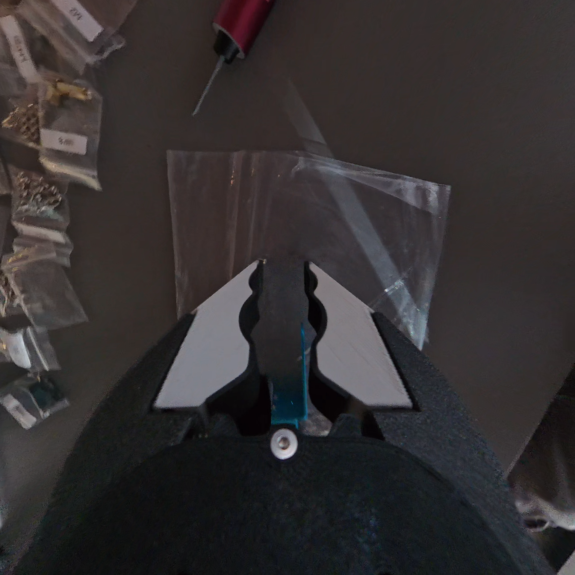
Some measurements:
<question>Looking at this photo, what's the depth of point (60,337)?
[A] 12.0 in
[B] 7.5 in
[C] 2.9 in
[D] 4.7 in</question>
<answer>B</answer>
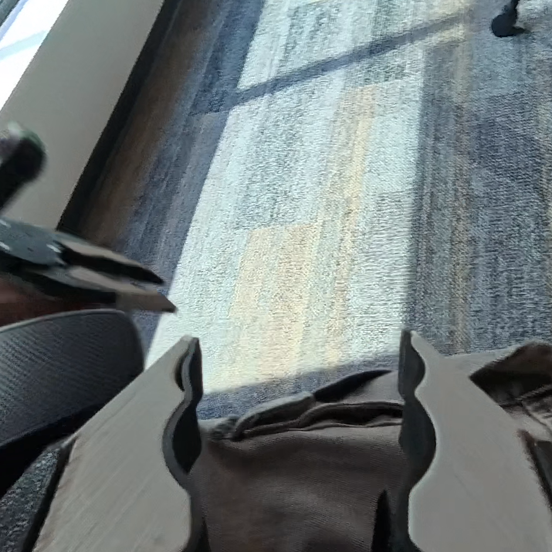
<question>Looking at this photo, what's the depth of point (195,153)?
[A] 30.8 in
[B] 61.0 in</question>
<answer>B</answer>
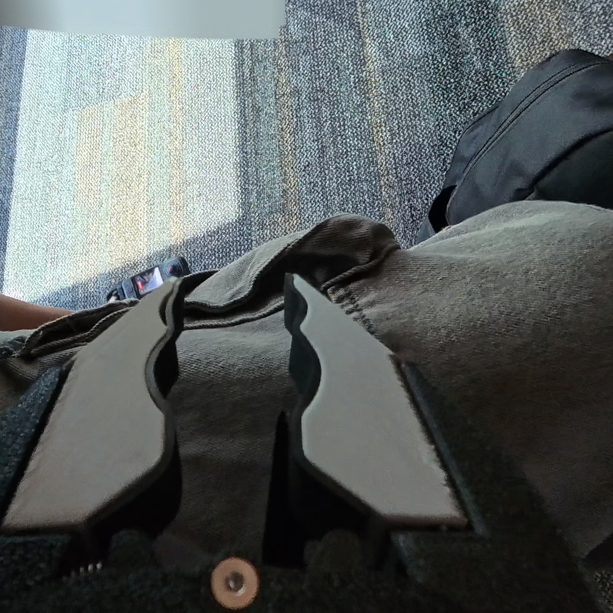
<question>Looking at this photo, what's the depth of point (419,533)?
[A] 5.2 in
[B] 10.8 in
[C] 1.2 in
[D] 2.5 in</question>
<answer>D</answer>
